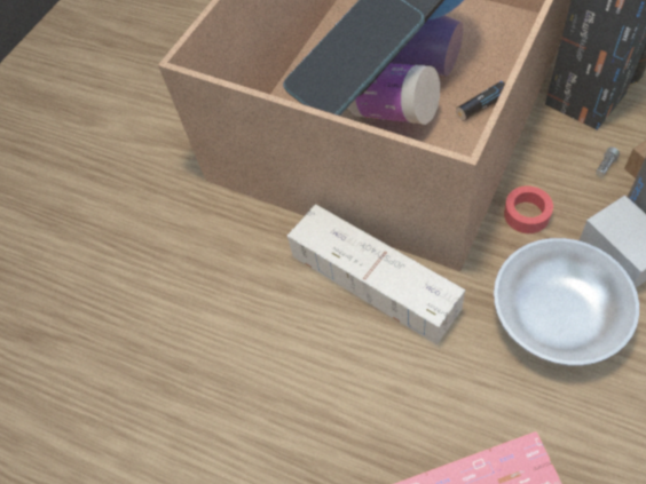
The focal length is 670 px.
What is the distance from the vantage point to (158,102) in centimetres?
83.5

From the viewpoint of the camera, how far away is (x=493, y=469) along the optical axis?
494 millimetres

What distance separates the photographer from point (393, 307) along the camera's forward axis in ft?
2.056

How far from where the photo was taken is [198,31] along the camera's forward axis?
64.8cm

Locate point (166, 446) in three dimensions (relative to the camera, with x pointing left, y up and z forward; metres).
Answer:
(0.138, -0.182, 0.605)

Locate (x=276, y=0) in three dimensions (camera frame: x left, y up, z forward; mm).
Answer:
(51, 268, 759)

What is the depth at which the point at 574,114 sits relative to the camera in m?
0.751

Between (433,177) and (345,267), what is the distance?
0.129 meters

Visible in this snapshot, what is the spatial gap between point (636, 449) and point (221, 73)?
1.748 feet

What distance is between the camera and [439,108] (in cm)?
78.2

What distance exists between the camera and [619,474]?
1.800 ft

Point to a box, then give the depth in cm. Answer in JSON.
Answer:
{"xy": [377, 274], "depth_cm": 62.9}

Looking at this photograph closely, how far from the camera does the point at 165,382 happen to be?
2.094 ft

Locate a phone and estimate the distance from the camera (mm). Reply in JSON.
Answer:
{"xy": [354, 52], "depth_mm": 654}

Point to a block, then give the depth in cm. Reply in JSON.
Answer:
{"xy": [630, 239], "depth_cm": 61.9}
